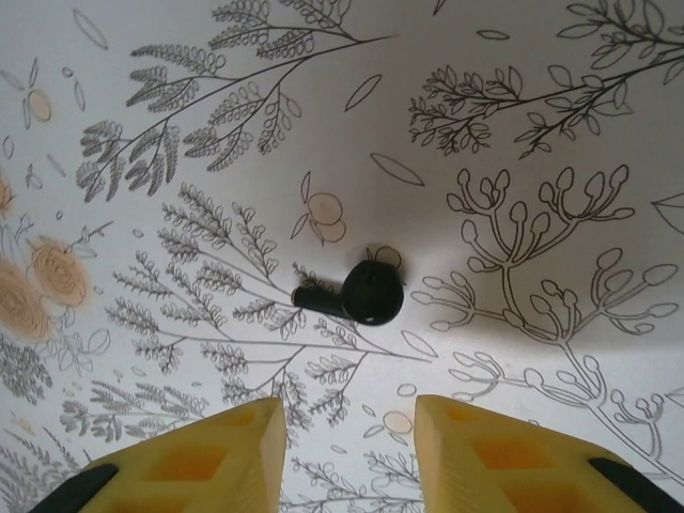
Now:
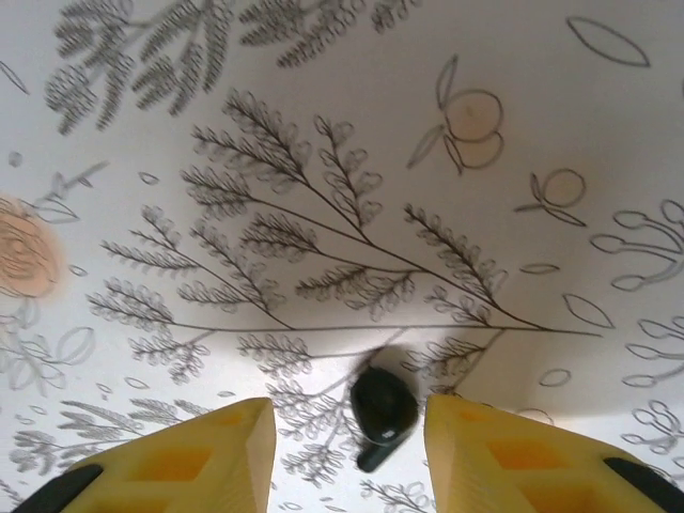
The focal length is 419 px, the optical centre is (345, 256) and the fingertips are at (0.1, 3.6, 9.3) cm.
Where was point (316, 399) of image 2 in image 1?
[254, 392]
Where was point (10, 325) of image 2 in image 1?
[58, 324]
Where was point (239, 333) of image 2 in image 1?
[201, 341]
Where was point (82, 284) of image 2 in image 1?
[102, 300]
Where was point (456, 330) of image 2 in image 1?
[337, 350]
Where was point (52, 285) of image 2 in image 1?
[83, 299]
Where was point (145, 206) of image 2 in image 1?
[138, 252]
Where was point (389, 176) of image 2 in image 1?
[280, 243]
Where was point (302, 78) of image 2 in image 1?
[222, 178]
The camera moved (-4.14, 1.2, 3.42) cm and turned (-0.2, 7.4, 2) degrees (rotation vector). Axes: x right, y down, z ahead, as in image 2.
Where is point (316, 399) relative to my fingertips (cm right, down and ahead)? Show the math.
In image 1: (254, 392)
Lens distortion: small
Without the rotation = (254, 392) rotated by (0.2, -7.4, -2) degrees = (201, 400)
Shift in x = 201 - 316 = -115 px
Pixels from centre = 201 - 345 = -144 px
Depth = (focal length * move right - pixels from centre * move ahead) / shift = (419 * (-4.14) - (-144) * 3.42) / (-115) = (-1734.66 - (-492.48)) / (-115) = -1242.18 / (-115) = 10.8 cm
Right of the camera = (x - centre x) * depth / focal length = (316 - 345) * 10.8 / 419 = -0.7 cm
Down from the camera = (y - centre y) * depth / focal length = (399 - 256) * 10.8 / 419 = 3.7 cm
From the fingertips = (right, down, depth) - fingertips = (-0.7, 3.7, 10.8) - (0.1, 3.6, 9.3) = (-0.8, 0.1, 1.5) cm
Would the fingertips close on that exact spot? maybe
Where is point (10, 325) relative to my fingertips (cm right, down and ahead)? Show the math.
In image 1: (58, 324)
Lens distortion: small
Without the rotation = (58, 324) rotated by (0.2, -7.4, -2) degrees = (-27, 342)
Shift in x = -27 - 10 = -37 px
Pixels from centre = -27 - 345 = -372 px
Depth = (focal length * move right - pixels from centre * move ahead) / shift = (419 * (-4.14) - (-372) * 3.42) / (-37) = (-1734.66 - (-1272.24)) / (-37) = -462.42 / (-37) = 12.5 cm
Right of the camera ≈ -10.2 cm
Down from the camera ≈ 2.1 cm
From the fingertips = (right, down, depth) - fingertips = (-10.2, 2.1, 12.5) - (0.1, 3.6, 9.3) = (-10.3, -1.5, 3.2) cm
Would the fingertips close on that exact spot? no
